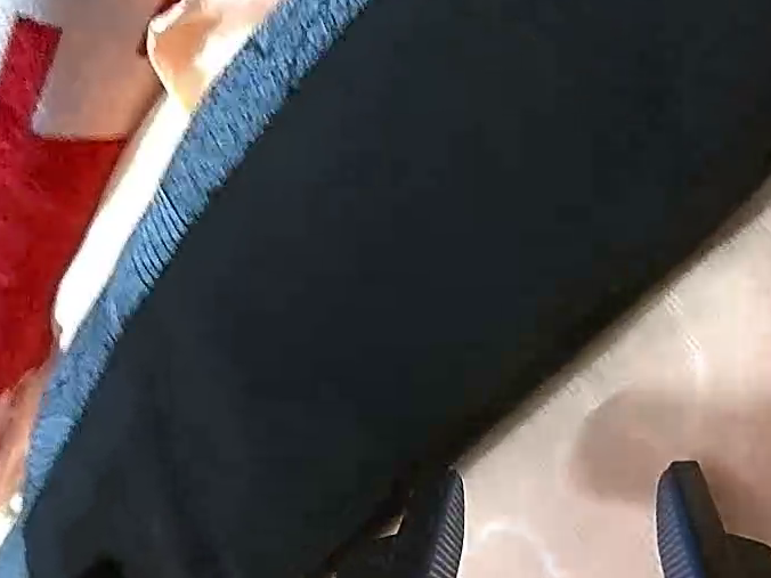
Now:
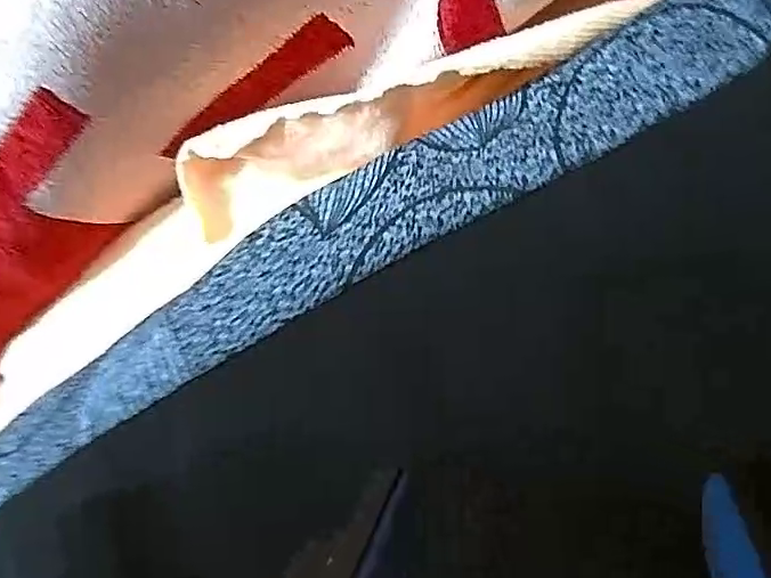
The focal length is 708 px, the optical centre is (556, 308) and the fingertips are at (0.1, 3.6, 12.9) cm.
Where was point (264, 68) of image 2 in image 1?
out of view
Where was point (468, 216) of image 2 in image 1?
out of view
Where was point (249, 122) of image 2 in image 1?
out of view
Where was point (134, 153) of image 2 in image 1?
[114, 59]
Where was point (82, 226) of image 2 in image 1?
[88, 144]
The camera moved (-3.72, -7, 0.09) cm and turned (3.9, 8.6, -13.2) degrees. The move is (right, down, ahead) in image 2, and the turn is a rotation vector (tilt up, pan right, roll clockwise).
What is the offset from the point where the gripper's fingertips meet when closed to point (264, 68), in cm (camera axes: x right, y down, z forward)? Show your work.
Same point in image 1: out of view, so can't triangulate
Depth ~ 19.3 cm
Right of the camera ~ -8.9 cm
Down from the camera ~ -7.3 cm
From the fingertips = (right, down, depth) - fingertips = (-8.9, -7.3, 19.3) - (0.1, 3.6, 12.9) = (-9.0, -10.9, 6.4) cm
Would the fingertips close on that exact spot? no
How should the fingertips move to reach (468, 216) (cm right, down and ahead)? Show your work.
Same point in image 1: out of view, so can't triangulate
Depth ~ 18.0 cm
Right of the camera = (x - centre x) * depth / focal length = (468 - 556) * 18.0 / 708 = -2.2 cm
Down from the camera = (y - centre y) * depth / focal length = (216 - 308) * 18.0 / 708 = -2.3 cm
From the fingertips = (right, down, depth) - fingertips = (-2.2, -2.3, 18.0) - (0.1, 3.6, 12.9) = (-2.3, -5.9, 5.1) cm
Would the fingertips close on that exact spot? no
